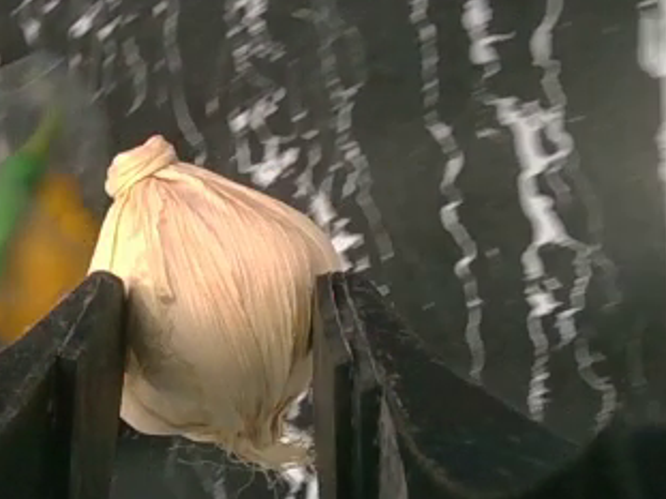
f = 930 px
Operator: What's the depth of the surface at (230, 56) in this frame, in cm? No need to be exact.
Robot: Around 46 cm
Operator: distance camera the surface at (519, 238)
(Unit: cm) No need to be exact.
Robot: Around 39 cm
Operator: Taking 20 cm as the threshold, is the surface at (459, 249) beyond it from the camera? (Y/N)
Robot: Y
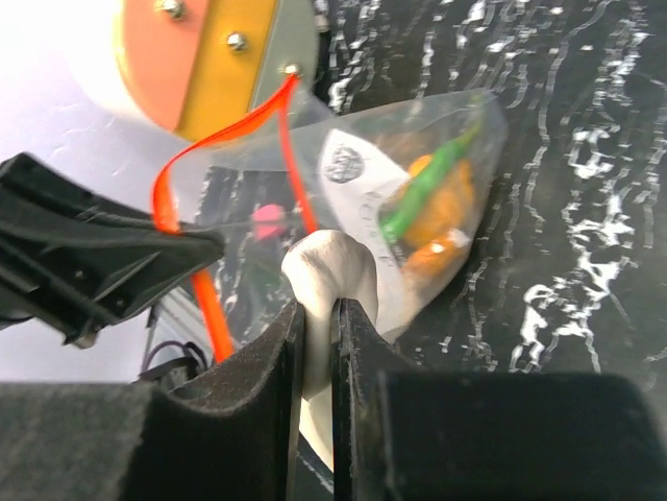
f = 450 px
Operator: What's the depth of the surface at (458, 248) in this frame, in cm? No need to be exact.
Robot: Around 38 cm
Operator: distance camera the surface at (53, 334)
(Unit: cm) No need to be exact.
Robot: Around 72 cm
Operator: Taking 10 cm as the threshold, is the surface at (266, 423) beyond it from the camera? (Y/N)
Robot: N
